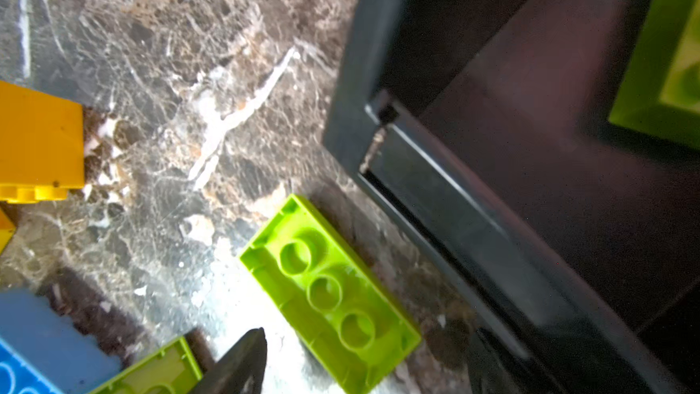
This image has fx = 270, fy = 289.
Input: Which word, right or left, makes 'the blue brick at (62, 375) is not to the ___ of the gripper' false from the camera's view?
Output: left
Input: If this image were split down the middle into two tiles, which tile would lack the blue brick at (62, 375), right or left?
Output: right
